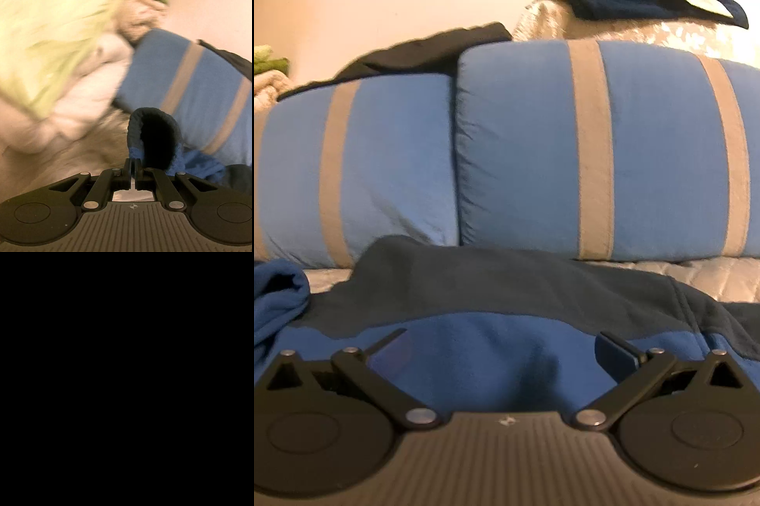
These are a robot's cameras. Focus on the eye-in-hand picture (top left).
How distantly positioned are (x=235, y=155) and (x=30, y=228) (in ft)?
1.71

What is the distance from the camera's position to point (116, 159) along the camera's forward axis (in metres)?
0.34

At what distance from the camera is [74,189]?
70 mm

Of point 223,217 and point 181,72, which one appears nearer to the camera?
point 223,217

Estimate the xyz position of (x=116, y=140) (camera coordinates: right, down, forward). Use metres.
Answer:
(-0.026, 0.039, 0.378)

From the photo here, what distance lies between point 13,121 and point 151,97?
354 millimetres

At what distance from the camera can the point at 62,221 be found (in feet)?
0.15

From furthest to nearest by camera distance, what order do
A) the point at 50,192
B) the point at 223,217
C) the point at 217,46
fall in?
the point at 217,46 > the point at 50,192 > the point at 223,217

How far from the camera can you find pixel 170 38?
380 millimetres

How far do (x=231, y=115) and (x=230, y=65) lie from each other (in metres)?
0.17

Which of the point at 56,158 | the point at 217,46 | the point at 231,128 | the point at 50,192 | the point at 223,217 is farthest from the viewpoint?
the point at 217,46

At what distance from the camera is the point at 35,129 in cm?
24.3

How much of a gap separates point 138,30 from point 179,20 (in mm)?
391

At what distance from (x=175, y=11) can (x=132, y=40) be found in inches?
17.17

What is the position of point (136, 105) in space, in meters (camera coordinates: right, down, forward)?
(0.030, -0.062, 0.431)

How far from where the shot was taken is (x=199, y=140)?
1.334ft

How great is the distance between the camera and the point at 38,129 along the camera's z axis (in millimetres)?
256

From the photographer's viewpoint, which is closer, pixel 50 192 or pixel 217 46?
pixel 50 192

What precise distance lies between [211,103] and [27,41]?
444 mm

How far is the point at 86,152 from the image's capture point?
13.04 inches

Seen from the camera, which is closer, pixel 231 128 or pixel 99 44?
pixel 99 44

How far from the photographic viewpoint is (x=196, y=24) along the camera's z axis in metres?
0.55

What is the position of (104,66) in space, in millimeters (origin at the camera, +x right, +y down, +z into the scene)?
(-58, -154, 344)
